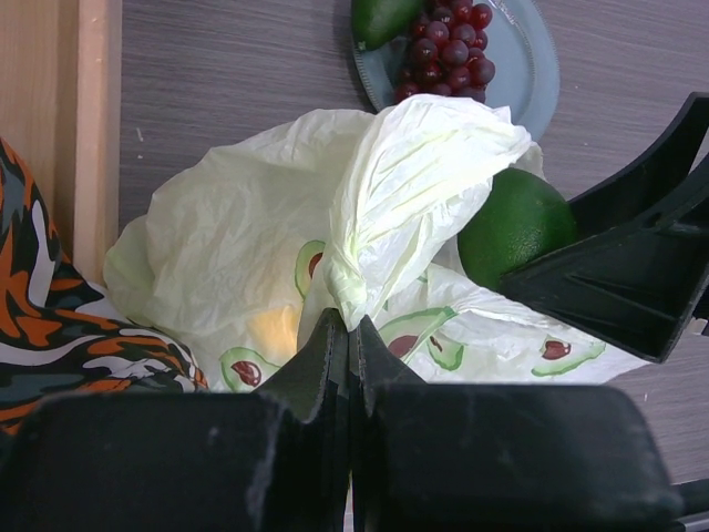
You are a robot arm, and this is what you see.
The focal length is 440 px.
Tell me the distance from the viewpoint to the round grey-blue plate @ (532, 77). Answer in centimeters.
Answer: 43.7 cm
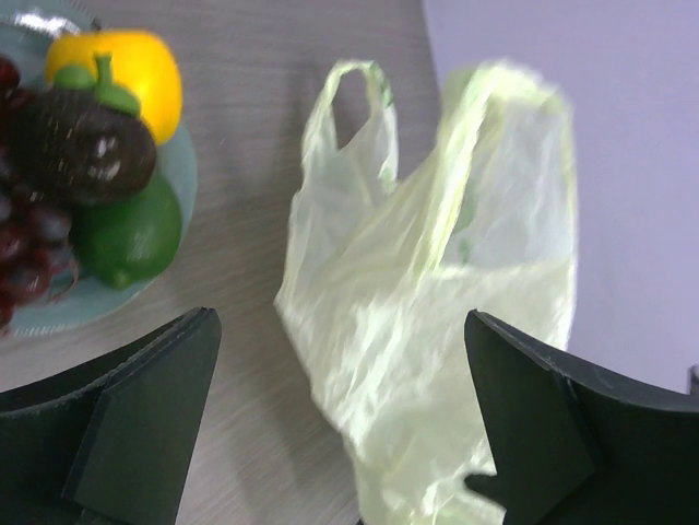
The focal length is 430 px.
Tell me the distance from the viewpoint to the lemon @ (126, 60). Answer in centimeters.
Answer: 24.2 cm
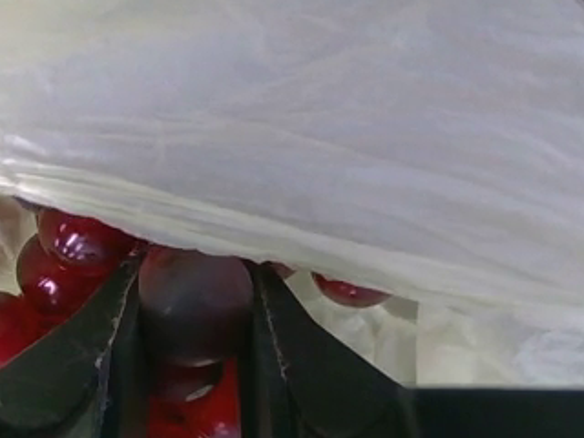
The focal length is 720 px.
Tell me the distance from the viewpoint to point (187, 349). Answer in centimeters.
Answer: 12.4 cm
